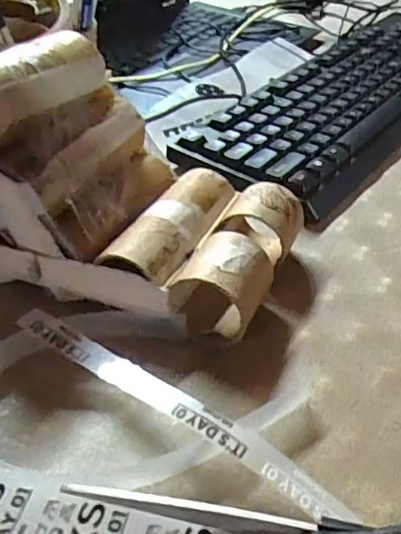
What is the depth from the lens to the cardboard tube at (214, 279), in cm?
29.0
